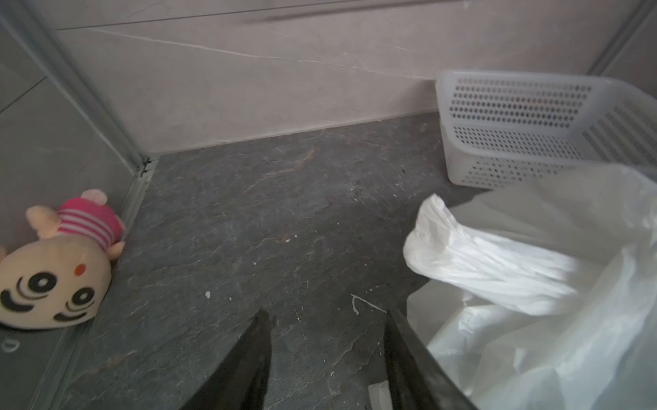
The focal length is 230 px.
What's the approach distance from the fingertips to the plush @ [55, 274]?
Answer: About 6 in
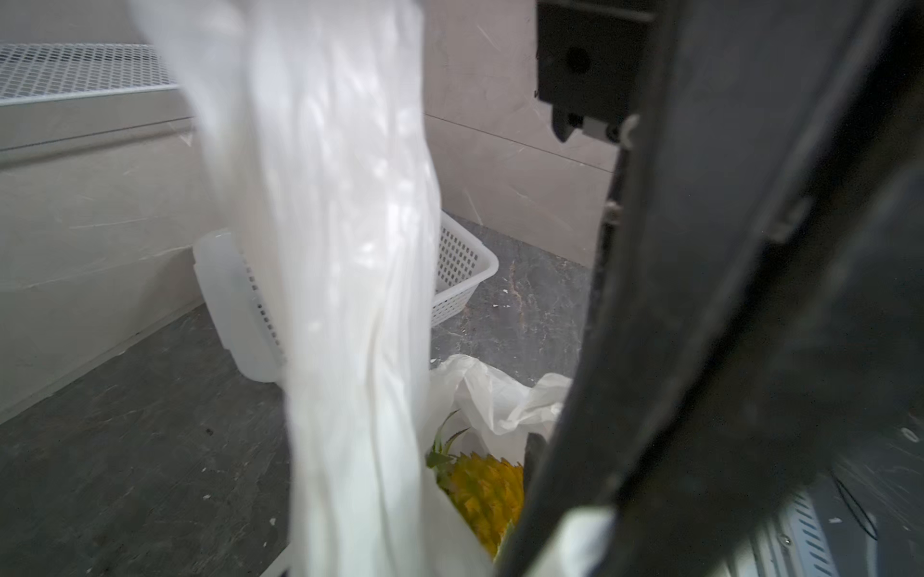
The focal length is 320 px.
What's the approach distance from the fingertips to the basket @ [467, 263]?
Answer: About 16 in
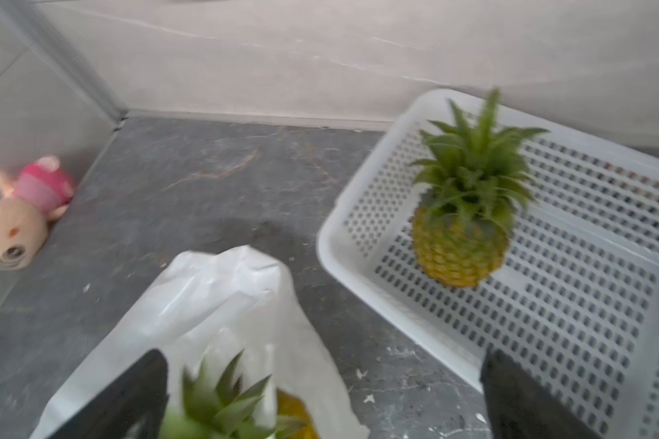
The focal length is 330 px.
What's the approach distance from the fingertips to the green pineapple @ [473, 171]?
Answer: About 7 in
